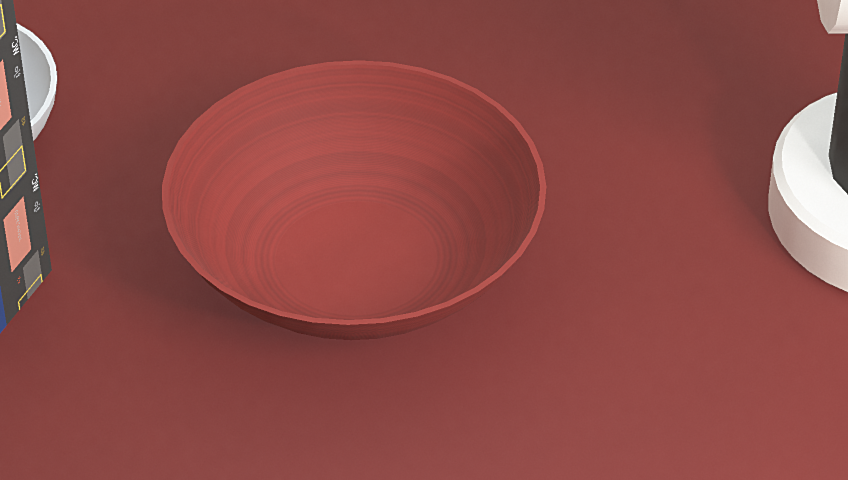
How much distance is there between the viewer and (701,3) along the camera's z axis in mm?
1456

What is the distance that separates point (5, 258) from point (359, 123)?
19.9 centimetres

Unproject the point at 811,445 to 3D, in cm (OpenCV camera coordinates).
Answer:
(17.8, 9.5, 122.8)

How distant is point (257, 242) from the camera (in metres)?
1.316

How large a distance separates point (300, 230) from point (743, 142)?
236 mm

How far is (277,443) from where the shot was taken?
123.0cm

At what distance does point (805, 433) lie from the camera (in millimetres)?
1233

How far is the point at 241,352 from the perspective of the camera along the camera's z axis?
50.03 inches

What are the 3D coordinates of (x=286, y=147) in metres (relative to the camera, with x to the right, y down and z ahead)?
(-0.069, -0.047, 1.341)

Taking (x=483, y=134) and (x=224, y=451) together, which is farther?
(x=483, y=134)

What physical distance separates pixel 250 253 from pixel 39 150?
140 millimetres

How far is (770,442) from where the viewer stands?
122.9 centimetres

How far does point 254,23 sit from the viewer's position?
1.445 metres

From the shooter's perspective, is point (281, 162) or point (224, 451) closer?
point (224, 451)

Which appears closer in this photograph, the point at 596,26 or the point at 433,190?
the point at 433,190

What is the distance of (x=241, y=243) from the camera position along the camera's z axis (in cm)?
130.9

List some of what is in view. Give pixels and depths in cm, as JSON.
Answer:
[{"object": "bowl", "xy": [354, 197], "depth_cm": 134.0}]

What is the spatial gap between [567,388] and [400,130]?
0.572 feet
